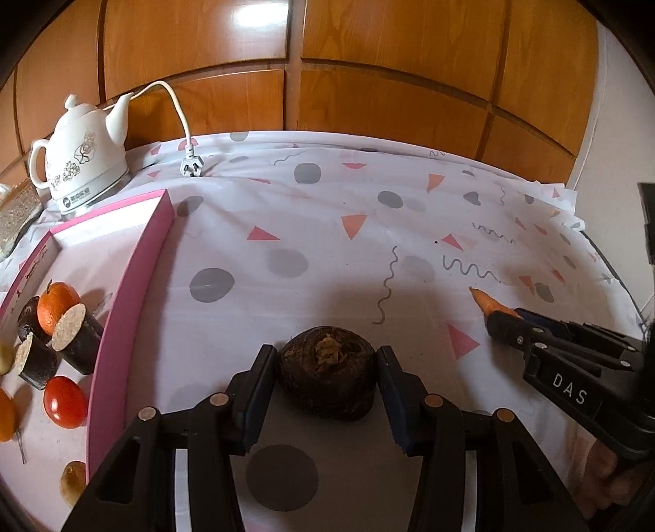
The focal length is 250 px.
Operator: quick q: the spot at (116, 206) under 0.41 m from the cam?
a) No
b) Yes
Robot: b) Yes
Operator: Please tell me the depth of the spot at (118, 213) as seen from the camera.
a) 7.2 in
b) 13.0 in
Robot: a) 7.2 in
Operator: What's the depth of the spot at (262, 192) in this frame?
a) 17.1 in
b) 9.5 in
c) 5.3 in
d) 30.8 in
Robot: b) 9.5 in
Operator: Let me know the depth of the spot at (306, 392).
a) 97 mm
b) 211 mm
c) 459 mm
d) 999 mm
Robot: a) 97 mm
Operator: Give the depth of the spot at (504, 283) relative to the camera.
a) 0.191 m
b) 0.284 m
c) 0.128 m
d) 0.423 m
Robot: a) 0.191 m
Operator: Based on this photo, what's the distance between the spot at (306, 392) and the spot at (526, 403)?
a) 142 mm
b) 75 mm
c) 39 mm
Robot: a) 142 mm
